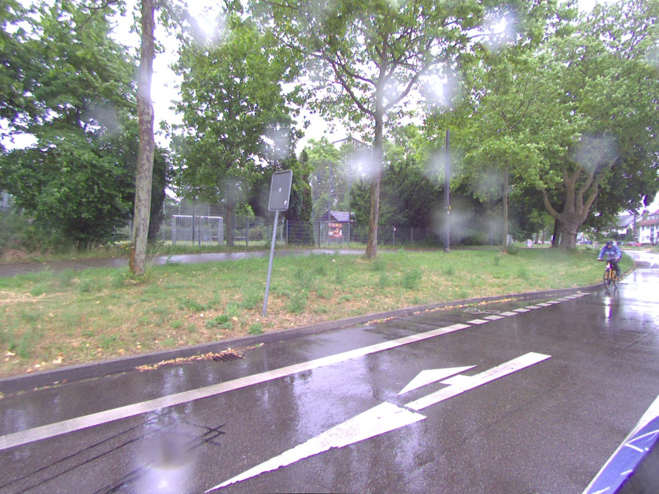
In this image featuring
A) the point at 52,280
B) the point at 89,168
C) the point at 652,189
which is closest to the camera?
the point at 52,280

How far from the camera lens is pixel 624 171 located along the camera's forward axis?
32.7 m

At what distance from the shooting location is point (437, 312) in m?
9.80

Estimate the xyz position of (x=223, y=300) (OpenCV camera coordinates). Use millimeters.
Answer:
(-1958, 944, 7459)

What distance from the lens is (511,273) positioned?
47.7 feet

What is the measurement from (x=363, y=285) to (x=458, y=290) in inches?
107

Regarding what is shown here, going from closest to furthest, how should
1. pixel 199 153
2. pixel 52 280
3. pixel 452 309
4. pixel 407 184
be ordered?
pixel 52 280, pixel 452 309, pixel 199 153, pixel 407 184

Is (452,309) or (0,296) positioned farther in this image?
(452,309)

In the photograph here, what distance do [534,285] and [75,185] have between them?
15.0 m

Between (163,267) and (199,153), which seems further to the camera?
(199,153)

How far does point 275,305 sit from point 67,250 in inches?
390

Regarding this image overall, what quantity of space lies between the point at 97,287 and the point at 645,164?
37.0 m

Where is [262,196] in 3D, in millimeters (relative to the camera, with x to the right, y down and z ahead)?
(-3361, -2447, 20208)

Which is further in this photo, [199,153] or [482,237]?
[482,237]

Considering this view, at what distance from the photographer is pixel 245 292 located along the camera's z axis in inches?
320

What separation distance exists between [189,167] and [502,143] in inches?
618

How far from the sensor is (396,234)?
29375 millimetres

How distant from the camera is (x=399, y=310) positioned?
871 centimetres

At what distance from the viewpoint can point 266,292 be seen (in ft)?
24.7

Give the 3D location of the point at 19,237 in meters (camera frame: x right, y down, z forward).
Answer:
(-9.52, -0.29, 12.11)

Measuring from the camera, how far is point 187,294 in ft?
24.9

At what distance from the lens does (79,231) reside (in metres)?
14.6

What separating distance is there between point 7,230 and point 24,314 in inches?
339
